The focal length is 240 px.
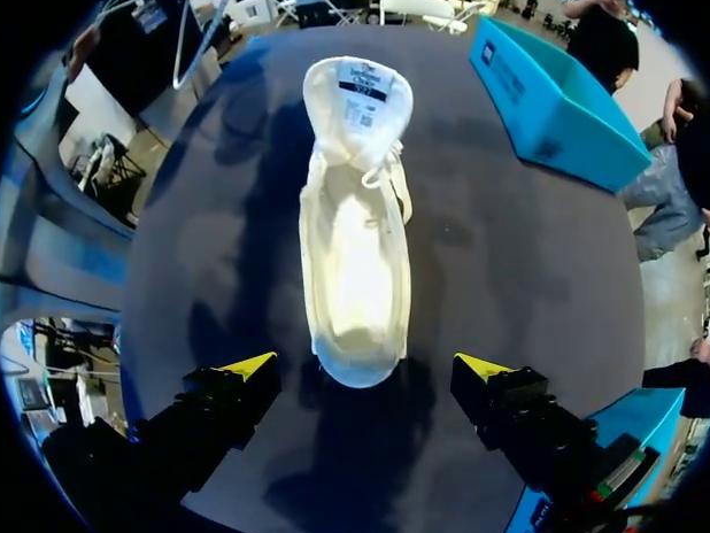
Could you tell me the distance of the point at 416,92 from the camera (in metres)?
0.334

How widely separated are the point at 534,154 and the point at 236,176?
0.448 metres

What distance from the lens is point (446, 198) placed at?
0.272 metres

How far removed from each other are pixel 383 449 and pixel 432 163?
0.349m

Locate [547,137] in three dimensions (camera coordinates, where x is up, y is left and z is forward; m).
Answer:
(0.186, -0.269, 0.224)

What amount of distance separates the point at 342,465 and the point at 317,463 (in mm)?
28

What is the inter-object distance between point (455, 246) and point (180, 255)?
1.171ft

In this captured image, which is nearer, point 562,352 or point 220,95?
point 562,352

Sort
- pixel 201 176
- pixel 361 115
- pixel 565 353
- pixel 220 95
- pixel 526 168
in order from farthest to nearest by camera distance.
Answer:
pixel 220 95 > pixel 201 176 > pixel 526 168 > pixel 565 353 > pixel 361 115

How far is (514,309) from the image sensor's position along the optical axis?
0.758 ft

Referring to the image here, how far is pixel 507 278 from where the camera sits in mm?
241

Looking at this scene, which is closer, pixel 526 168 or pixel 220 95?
pixel 526 168

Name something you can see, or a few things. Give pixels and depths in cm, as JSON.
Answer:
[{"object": "shoe", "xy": [354, 246], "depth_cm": 24.3}]

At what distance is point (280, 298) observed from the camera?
251 millimetres

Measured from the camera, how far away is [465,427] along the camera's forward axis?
0.657 feet

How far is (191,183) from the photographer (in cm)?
30.8

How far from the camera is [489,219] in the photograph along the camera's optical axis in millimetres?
262

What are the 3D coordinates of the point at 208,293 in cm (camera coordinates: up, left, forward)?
(-3.2, 18.1, 25.8)
